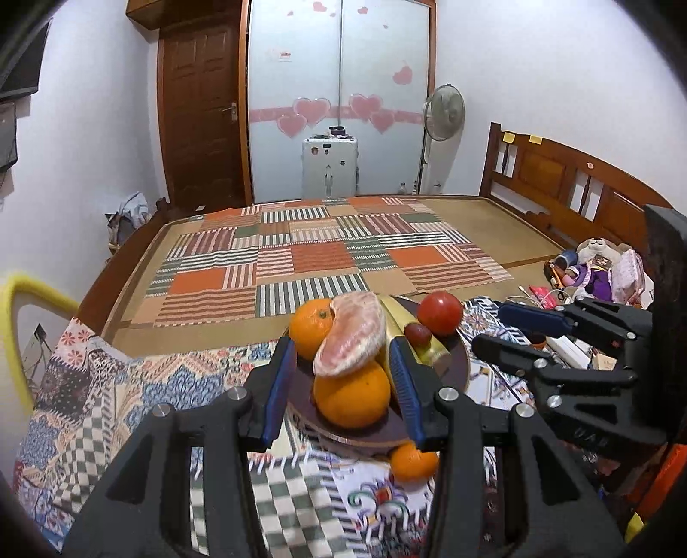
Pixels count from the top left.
(1) What distance separates the spot at pixel (x=332, y=350) from the camera? Reply in plain English.
Solution: 7.3 inches.
(2) How far away does the spot at pixel (x=241, y=401) sit from the point where this was shot? Reply in plain English.
Solution: The depth is 2.8 inches.
(3) For the log: distance between the spot at pixel (x=441, y=292) and the spot at pixel (x=421, y=393)? Reply in plain English.
Solution: Looks like 8.2 inches.
